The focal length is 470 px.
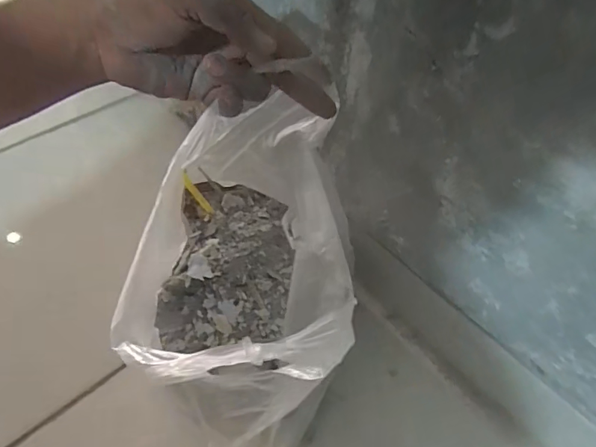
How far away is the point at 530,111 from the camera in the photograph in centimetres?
28.6

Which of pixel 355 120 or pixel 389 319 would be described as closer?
pixel 355 120

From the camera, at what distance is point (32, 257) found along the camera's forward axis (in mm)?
627

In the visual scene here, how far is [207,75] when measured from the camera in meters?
0.313

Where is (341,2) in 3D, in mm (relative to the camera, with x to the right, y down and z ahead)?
(35, -173, 365)

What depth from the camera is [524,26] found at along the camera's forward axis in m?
0.263

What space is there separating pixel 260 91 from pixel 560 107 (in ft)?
0.632

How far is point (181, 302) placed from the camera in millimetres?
419

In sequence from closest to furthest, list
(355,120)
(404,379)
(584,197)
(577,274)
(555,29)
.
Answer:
(555,29) < (584,197) < (577,274) < (355,120) < (404,379)

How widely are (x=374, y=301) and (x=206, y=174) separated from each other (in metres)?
0.245

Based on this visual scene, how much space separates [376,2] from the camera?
13.24 inches

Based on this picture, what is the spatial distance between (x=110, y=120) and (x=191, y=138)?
438 mm

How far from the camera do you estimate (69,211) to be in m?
0.650

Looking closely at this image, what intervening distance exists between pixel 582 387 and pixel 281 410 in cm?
25.2

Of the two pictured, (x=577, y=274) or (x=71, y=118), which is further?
(x=71, y=118)

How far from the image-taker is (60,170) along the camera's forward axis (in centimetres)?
68.7

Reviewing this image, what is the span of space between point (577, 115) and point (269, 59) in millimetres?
195

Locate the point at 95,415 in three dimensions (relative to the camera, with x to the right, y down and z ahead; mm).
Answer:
(-199, 189, 487)

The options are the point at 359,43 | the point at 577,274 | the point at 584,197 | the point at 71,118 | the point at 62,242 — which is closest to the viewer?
the point at 584,197

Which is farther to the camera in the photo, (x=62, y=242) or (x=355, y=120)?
(x=62, y=242)

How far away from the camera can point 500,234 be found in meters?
0.363

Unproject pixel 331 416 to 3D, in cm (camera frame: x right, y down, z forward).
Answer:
(3.4, 19.2, 47.9)

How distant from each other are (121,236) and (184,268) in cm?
24.3
